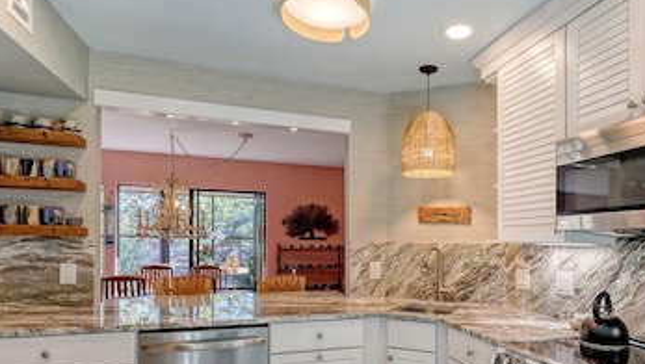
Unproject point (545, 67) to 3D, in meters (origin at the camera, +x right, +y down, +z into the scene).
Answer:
(1.12, -0.57, 2.27)

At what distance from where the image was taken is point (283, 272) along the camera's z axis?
7924 mm

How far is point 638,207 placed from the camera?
1.52m

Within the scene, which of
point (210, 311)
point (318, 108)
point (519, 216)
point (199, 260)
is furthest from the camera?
point (199, 260)

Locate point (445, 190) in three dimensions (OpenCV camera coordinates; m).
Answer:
(0.93, 0.07, 3.41)

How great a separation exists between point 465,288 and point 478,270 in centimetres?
17

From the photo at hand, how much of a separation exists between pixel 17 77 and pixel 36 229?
843 mm

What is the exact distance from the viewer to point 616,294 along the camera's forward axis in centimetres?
199

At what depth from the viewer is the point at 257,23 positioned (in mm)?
2791

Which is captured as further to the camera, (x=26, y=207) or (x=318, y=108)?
(x=318, y=108)

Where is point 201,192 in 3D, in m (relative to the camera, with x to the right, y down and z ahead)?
(-1.79, 0.21, 7.86)

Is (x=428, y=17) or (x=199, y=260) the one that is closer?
(x=428, y=17)

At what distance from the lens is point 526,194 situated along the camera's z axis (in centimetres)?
231

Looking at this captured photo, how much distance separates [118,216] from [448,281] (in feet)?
19.1

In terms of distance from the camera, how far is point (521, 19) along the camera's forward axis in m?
2.43

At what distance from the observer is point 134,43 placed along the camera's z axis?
323 cm

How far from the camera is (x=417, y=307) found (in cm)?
286

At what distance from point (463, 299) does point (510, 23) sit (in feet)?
5.78

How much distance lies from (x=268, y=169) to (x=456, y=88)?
5.05 m

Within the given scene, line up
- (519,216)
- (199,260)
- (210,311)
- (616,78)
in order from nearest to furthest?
(616,78)
(519,216)
(210,311)
(199,260)

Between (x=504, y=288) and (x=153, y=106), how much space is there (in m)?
2.58

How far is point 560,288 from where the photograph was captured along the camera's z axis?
2.38m

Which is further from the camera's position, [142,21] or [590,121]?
[142,21]
